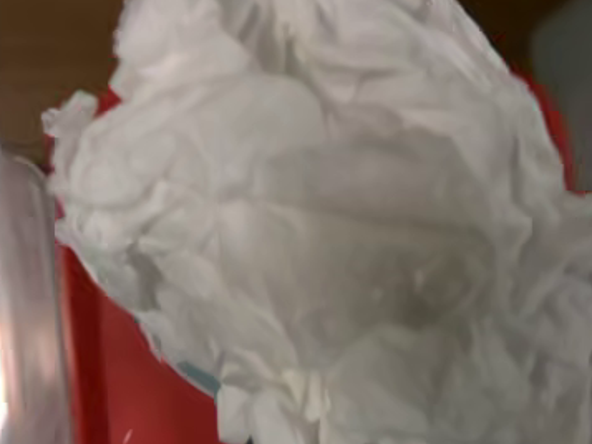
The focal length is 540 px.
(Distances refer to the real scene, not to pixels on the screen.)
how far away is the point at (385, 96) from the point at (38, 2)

About 26.7 cm apart.

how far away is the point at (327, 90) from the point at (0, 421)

About 25.2 cm apart.

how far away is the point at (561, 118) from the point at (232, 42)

About 28.3 cm apart.

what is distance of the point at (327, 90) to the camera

Roughly 10.7 cm.

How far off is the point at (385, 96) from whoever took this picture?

I'd estimate 10.6 cm.

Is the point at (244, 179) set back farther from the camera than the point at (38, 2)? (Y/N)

N

